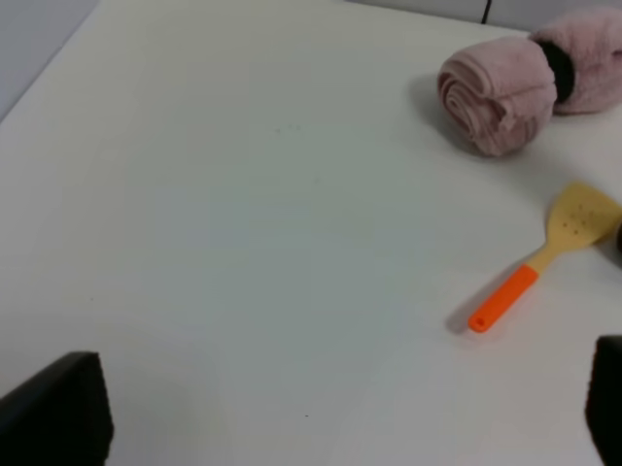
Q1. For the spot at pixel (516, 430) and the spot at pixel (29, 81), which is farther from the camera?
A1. spot at pixel (29, 81)

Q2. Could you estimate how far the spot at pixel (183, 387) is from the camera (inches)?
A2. 14.5

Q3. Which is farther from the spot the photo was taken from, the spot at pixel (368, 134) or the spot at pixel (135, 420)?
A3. spot at pixel (368, 134)

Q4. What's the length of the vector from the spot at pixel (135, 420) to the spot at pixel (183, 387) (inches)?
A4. 1.3

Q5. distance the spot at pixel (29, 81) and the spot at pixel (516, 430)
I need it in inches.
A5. 19.3

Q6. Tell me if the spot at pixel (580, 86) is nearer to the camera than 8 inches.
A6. No.

